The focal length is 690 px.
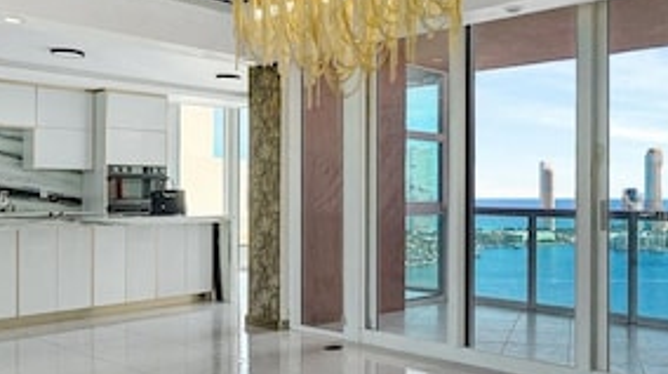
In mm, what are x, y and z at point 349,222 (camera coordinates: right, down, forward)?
(153, 296, 5810)

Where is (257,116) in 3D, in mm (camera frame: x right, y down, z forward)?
(-674, -661, 6762)

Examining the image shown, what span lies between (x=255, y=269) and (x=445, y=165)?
241cm

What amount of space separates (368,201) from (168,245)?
2.93m

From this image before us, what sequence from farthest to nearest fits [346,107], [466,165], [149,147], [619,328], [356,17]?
[149,147] → [346,107] → [466,165] → [619,328] → [356,17]

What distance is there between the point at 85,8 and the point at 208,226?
3.48m

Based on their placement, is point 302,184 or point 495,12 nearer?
point 495,12

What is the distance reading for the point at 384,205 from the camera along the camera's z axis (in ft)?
18.4

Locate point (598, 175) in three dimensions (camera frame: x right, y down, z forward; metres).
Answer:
(1.67, -0.08, 4.15)

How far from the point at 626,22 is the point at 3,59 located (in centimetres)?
583

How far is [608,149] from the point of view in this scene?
4.11 meters

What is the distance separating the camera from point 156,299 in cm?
773

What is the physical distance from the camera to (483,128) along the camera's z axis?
4.84 m

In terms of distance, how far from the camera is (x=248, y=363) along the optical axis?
17.0 ft

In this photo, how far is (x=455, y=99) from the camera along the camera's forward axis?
499 cm

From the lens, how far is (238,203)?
9925 mm

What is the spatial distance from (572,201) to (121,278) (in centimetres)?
490

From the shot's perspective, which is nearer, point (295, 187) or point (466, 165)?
point (466, 165)

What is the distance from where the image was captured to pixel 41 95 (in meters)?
8.39

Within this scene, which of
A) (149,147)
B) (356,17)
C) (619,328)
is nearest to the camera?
(356,17)

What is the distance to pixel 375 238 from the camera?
570 centimetres

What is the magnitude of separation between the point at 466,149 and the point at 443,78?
590mm

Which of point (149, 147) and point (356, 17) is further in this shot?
point (149, 147)
